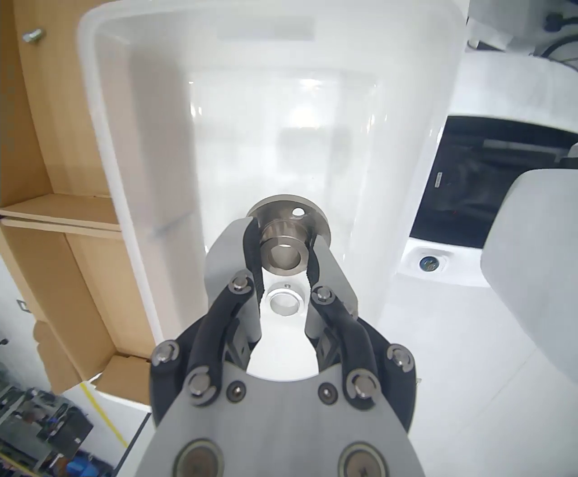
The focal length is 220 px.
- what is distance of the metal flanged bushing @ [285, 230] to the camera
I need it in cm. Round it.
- 13 centimetres.
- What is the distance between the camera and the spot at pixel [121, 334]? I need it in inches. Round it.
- 15 inches.
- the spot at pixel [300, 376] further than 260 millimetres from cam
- Yes.
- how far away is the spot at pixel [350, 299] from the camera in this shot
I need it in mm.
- 93 millimetres.
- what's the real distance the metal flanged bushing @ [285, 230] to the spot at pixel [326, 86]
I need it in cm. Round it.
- 14 centimetres.
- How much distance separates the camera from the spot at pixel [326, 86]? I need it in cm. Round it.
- 18 centimetres.
